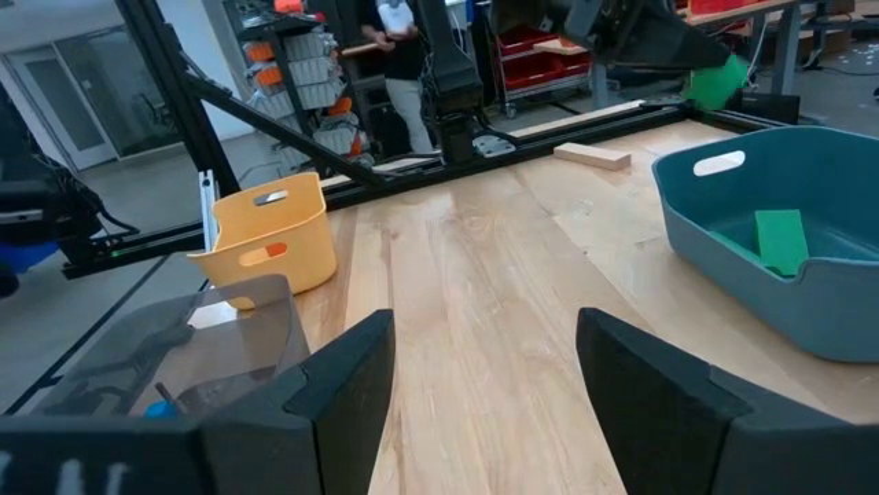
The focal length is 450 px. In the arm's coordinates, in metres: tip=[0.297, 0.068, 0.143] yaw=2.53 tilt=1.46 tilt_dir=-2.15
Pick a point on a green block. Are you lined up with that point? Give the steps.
Green block: at (779, 222)
Where the gripper would land if it went straight down: below the image
Offset right in the image ≈ 0.230 m
Offset up in the image ≈ 0.235 m
Image right, in the arm's axes = (cos(yaw), sin(yaw)) = (cos(2.53), sin(2.53)) = (-0.819, 0.574)
Image up, in the arm's axes = (-sin(yaw), cos(yaw)) = (-0.574, -0.819)
Move = offset right × image right + offset up × image up = 0.230 × (-0.819, 0.574) + 0.235 × (-0.574, -0.819) = (-0.323, -0.060) m
Goal = tip + move = (0.297, 0.068) + (-0.323, -0.060) = (-0.026, 0.008) m
Length of the move = √((-0.323)² + (-0.060)²) = 0.329 m
Lined up (within 0.02 m)? 0.329 ≥ 0.02, so no
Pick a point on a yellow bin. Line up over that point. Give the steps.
Yellow bin: at (276, 234)
Where the gripper would land if it went straight down: below the image
Offset right in the image ≈ -0.195 m
Offset up in the image ≈ 0.298 m
Image right, in the arm's axes = (cos(yaw), sin(yaw)) = (cos(2.53), sin(2.53)) = (-0.819, 0.574)
Image up, in the arm's axes = (-sin(yaw), cos(yaw)) = (-0.574, -0.819)
Move = offset right × image right + offset up × image up = -0.195 × (-0.819, 0.574) + 0.298 × (-0.574, -0.819) = (-0.011, -0.356) m
Goal = tip + move = (0.297, 0.068) + (-0.011, -0.356) = (0.286, -0.288) m
Length of the move = √((-0.011)² + (-0.356)²) = 0.356 m
Lined up to begin with (within 0.02 m)? 0.356 ≥ 0.02, so no
